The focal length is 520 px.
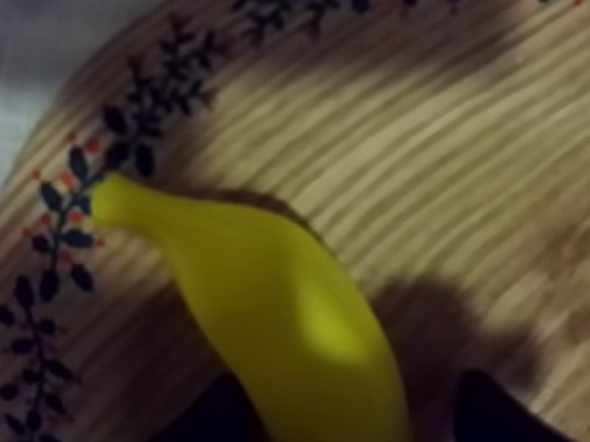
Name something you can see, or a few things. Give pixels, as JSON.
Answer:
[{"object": "banana", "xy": [277, 320]}]

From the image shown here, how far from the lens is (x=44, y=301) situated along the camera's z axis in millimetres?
129

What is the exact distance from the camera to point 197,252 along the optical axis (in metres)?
0.116

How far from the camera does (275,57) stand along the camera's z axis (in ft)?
0.406

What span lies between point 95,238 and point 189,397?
0.050 meters

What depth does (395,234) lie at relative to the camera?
5.24 inches

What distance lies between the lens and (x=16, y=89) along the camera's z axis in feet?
0.435

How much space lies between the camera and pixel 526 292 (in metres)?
0.138

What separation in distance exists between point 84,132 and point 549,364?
0.492ft

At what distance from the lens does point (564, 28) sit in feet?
0.408

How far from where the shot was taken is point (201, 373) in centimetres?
13.4

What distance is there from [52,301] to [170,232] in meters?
0.044

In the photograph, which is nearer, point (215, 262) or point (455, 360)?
point (215, 262)

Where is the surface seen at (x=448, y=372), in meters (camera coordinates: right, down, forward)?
(0.044, 0.044, 0.140)

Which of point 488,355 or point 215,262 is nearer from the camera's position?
point 215,262

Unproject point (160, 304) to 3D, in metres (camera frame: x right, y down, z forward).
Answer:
(-0.036, 0.022, 0.131)

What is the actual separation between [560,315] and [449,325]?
0.037 meters
